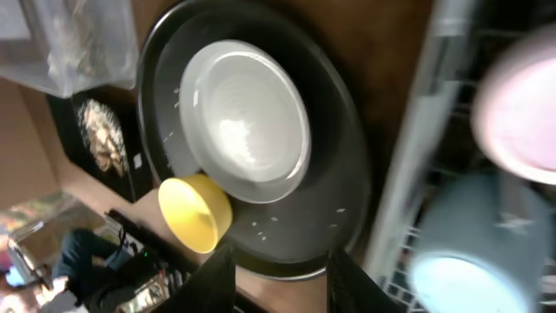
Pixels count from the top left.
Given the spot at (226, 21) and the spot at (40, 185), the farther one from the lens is the spot at (40, 185).
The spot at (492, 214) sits 16cm from the camera.
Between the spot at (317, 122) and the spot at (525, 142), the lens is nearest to the spot at (525, 142).
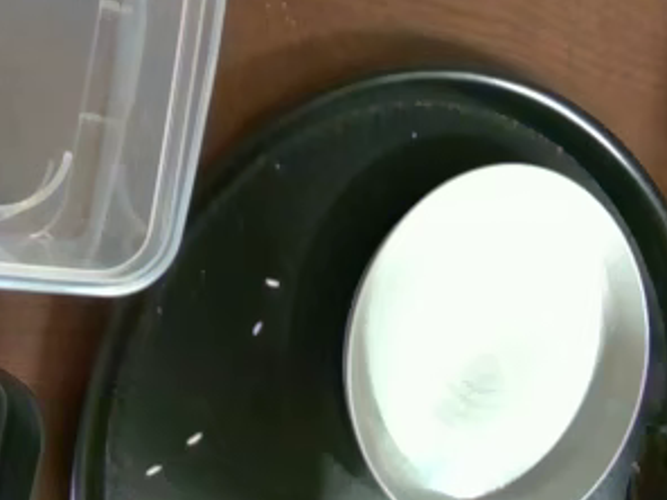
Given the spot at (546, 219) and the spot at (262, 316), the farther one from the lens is the spot at (546, 219).
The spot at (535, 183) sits 38cm from the camera.
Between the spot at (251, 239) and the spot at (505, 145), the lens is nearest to the spot at (251, 239).
